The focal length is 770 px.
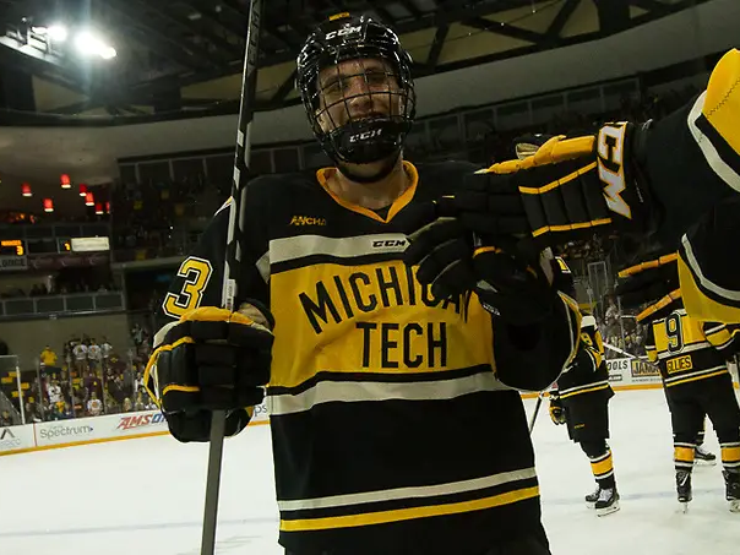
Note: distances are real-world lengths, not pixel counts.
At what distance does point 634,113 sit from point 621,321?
4788 mm

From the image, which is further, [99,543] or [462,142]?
[462,142]

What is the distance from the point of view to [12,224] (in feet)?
53.7

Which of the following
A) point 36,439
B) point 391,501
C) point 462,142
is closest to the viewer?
point 391,501

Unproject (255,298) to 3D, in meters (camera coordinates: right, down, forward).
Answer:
(-0.20, 0.04, 1.32)

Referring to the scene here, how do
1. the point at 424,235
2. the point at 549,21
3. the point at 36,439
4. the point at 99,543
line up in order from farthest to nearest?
the point at 549,21
the point at 36,439
the point at 99,543
the point at 424,235

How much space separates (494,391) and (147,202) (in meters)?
16.3

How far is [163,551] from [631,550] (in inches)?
90.2

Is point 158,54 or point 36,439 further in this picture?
point 158,54

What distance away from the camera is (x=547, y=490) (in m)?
4.45

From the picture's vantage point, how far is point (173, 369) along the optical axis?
3.76 ft

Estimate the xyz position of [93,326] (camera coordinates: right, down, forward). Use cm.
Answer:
(-580, 103, 1614)

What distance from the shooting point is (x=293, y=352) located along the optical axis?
49.5 inches

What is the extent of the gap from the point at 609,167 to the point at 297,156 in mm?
15015

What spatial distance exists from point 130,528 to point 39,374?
6.99 meters

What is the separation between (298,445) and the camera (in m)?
1.21

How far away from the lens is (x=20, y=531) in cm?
484

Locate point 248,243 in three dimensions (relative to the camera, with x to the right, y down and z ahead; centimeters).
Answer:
(-21, -6, 132)

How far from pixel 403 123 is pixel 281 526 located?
2.33ft

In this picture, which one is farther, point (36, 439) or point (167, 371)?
point (36, 439)

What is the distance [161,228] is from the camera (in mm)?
16814

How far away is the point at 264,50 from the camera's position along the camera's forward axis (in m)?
13.0

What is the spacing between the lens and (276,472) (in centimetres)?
125
